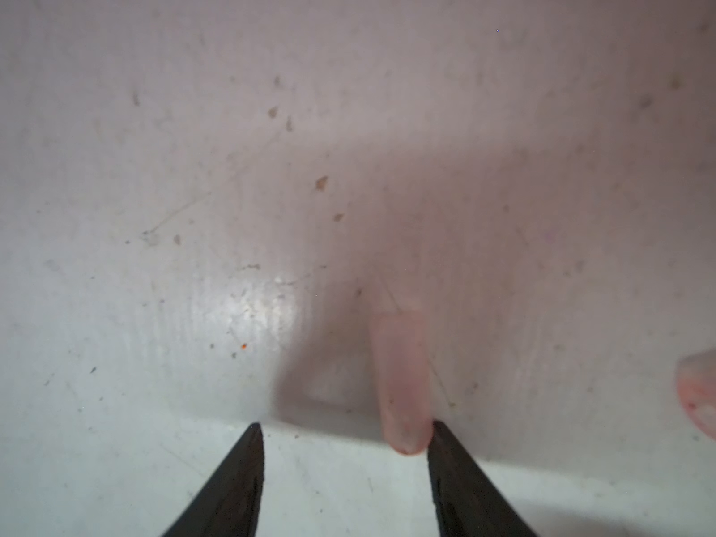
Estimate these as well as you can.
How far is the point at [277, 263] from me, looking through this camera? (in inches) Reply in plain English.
In camera coordinates, the point at [277, 263] has a depth of 3.4 inches.
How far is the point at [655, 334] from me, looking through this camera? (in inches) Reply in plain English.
In camera coordinates, the point at [655, 334] has a depth of 3.4 inches.
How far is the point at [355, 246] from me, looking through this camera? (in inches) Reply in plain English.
In camera coordinates, the point at [355, 246] has a depth of 3.3 inches.
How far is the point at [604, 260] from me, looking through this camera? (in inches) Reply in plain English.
In camera coordinates, the point at [604, 260] has a depth of 3.2 inches.
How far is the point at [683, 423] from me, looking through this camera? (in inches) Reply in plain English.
In camera coordinates, the point at [683, 423] has a depth of 3.7 inches.
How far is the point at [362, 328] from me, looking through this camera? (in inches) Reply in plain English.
In camera coordinates, the point at [362, 328] has a depth of 3.6 inches.
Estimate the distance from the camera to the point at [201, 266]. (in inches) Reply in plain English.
From the lens, the point at [201, 266] is about 3.5 inches away.
